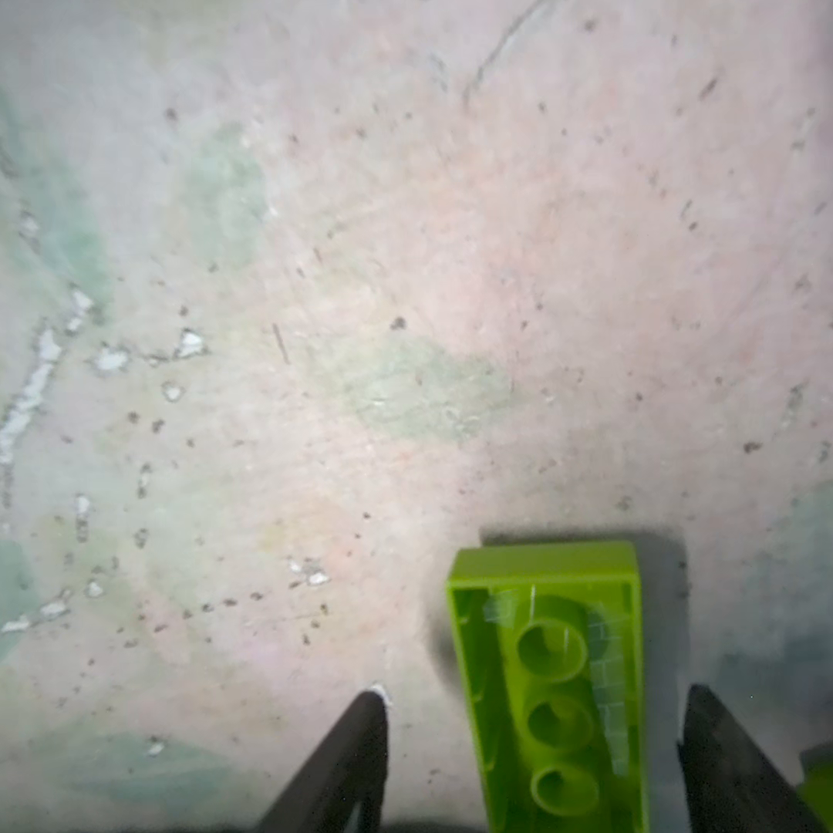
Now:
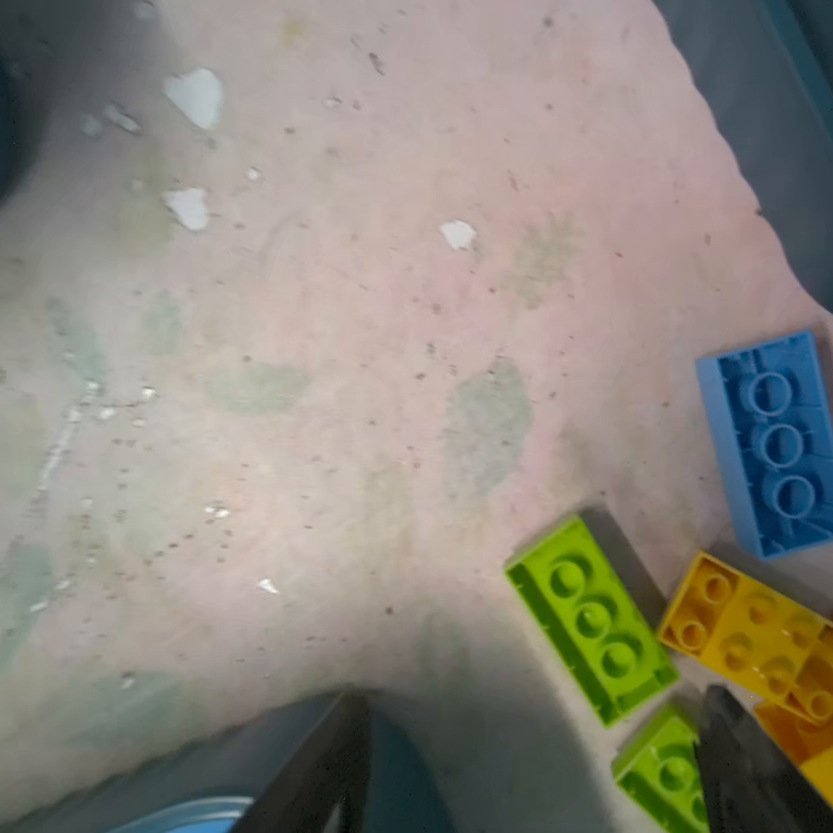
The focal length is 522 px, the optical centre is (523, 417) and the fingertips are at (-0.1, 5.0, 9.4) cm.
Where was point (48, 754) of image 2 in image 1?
[48, 791]
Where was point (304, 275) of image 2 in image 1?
[561, 162]
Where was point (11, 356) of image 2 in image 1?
out of view
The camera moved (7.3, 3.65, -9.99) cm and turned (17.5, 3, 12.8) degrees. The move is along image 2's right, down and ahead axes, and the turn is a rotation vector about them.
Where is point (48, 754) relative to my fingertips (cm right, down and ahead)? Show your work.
In image 1: (48, 791)
Lens distortion: small
With the camera's turn undone = (48, 791) rotated by (-17.5, -3, -12.8) degrees = (-58, 1327)
Disparity in y = 1327 - 754 = 573 px
Pixels from centre = 1327 - 417 = 910 px
Depth = (focal length * move down - pixels from centre * move ahead) / disparity = (522 * 3.65 - 910 * (-9.99)) / 573 = (1905.3 - (-9090.9)) / 573 = 10996.2 / 573 = 19.2 cm
Right of the camera ≈ -17.6 cm
Down from the camera ≈ 11.6 cm
Offset = (right, down, depth) - fingertips = (-17.6, 11.6, 19.2) - (-0.1, 5.0, 9.4) = (-17.5, 6.6, 9.8) cm
Between the fingers? no
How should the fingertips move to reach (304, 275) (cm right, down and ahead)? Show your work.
In image 1: (561, 162)
Lens distortion: small
With the camera's turn undone = (561, 162) rotated by (-17.5, -3, -12.8) degrees = (496, 339)
Disparity in x = 496 - 304 = 192 px
Pixels from centre = 496 - 523 = -27 px
Depth = (focal length * move right - pixels from centre * move ahead) / disparity = (522 * 7.3 - (-27) * (-9.99)) / 192 = (3810.6 - 269.73) / 192 = 3540.87 / 192 = 18.4 cm
Right of the camera ≈ -7.7 cm
Down from the camera ≈ -4.7 cm
Offset = (right, down, depth) - fingertips = (-7.7, -4.7, 18.4) - (-0.1, 5.0, 9.4) = (-7.6, -9.7, 9.0) cm
Between the fingers? no
